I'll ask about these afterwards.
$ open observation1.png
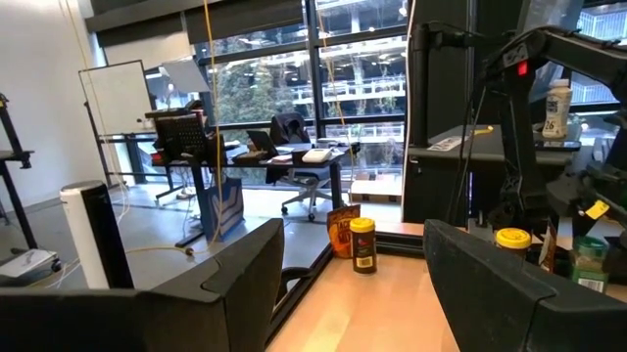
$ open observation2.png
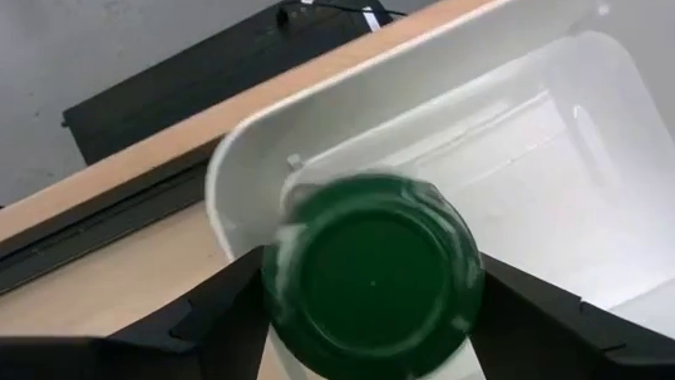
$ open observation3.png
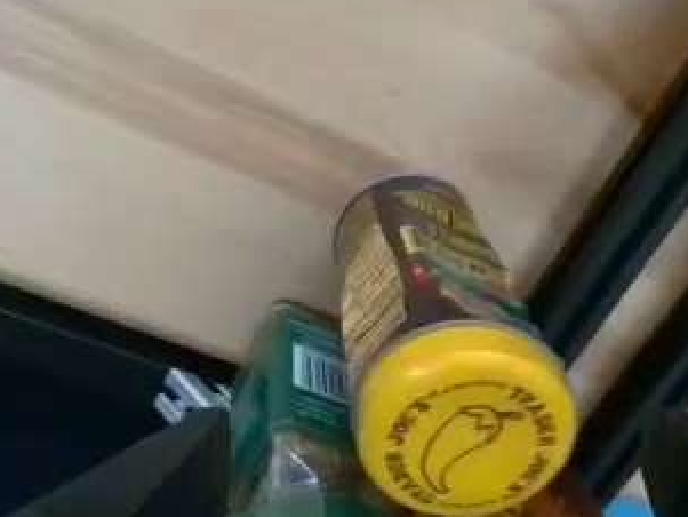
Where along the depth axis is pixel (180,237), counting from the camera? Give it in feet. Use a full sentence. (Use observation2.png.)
The camera sees pixel (180,237) at a depth of 0.6 feet.
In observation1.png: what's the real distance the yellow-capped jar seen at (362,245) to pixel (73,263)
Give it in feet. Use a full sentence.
The actual distance between the yellow-capped jar seen at (362,245) and pixel (73,263) is close to 9.4 feet.
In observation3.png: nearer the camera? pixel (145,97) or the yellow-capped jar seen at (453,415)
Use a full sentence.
Looking at pixel (145,97) and the yellow-capped jar seen at (453,415), the camera sits closer to the yellow-capped jar seen at (453,415).
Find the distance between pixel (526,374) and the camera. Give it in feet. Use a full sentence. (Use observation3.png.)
The estimated depth of pixel (526,374) from the camera is 0.5 feet.
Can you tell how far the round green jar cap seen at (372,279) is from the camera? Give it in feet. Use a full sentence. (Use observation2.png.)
The camera is separated from the round green jar cap seen at (372,279) by 0.3 feet.
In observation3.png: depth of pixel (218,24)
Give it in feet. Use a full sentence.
Measured from the camera, pixel (218,24) is 0.7 feet away.
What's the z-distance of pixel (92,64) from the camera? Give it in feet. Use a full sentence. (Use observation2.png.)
The distance from the camera to pixel (92,64) is 3.4 feet.
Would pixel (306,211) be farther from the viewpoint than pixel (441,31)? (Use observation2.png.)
no
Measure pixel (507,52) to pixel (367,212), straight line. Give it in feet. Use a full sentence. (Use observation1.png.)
The distance separating pixel (507,52) and pixel (367,212) is roughly 8.9 feet.
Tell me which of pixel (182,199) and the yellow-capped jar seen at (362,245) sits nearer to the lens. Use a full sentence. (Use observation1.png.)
Between pixel (182,199) and the yellow-capped jar seen at (362,245), the one that comes first in depth is the yellow-capped jar seen at (362,245).
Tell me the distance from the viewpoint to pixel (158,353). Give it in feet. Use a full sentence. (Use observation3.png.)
The scene depth at pixel (158,353) is 0.9 feet.
